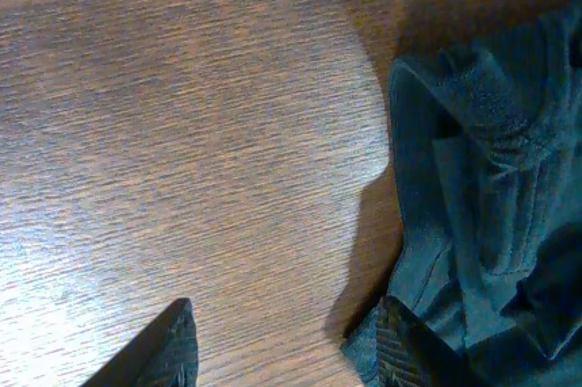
<question>Tool tip moves 2 inches along its heading. Still short of the fabric at [556, 117] afterwards? Write 1 for yes and 0 for no.</question>
<answer>0</answer>
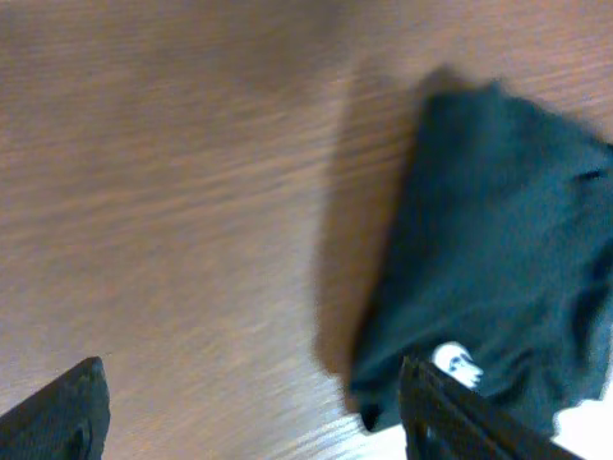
<question>Tool tip moves 3.6 inches along its heading. Still short of the black fabric at [526, 242] afterwards? Write 1 for yes and 0 for no.</question>
<answer>1</answer>
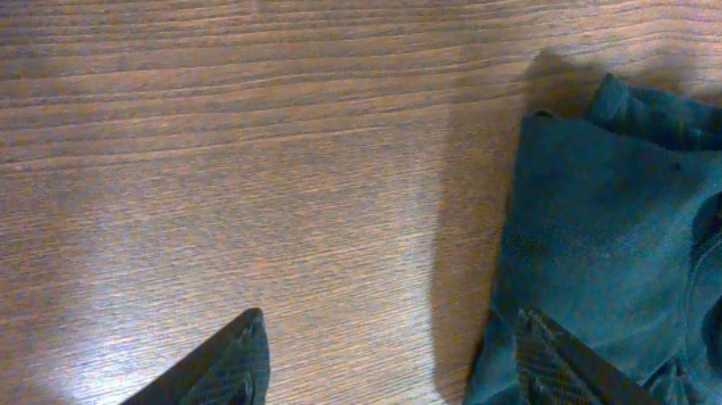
<question>Tool tip moves 1 inch along its heading. Still short of the fabric at [661, 247] afterwards? Write 1 for yes and 0 for no.</question>
<answer>1</answer>
